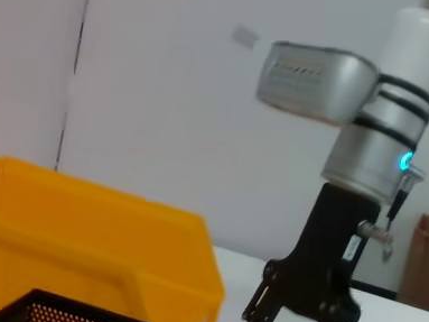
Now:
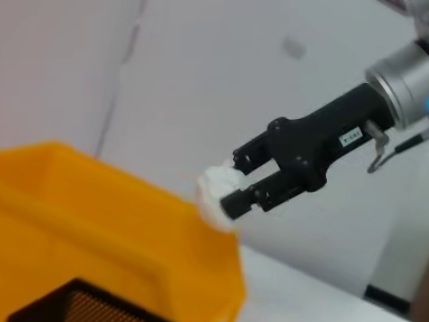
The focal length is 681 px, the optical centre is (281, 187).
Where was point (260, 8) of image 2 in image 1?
[205, 0]
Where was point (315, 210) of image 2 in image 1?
[287, 201]
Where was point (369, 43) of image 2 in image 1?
[320, 23]
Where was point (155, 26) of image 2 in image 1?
[98, 31]
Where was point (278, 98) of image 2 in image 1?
[235, 90]
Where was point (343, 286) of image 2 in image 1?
hidden
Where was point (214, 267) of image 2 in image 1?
[187, 266]
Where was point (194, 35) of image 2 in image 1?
[140, 36]
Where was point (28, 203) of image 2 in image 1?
out of view
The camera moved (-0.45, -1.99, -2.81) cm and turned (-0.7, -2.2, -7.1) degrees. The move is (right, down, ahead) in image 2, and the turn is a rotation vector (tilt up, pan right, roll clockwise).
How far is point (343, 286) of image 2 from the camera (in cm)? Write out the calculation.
Match in image 1: hidden, so can't triangulate
Depth ~ 92.6 cm
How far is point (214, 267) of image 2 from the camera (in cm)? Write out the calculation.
Match in image 1: (187, 266)
Lens distortion: small
Corrected for the turn = (187, 266) rotated by (0.7, 2.2, 7.1) degrees = (205, 247)
Parallax in y = 247 - 267 = -20 px
Pixels from centre = 247 - 187 = 60 px
Depth = (focal length * move down - pixels from centre * move ahead) / parallax = (681 * (-1.99) - 60 * (-2.81)) / (-20) = (-1355.19 - (-168.6)) / (-20) = -1186.59 / (-20) = 59.3 cm
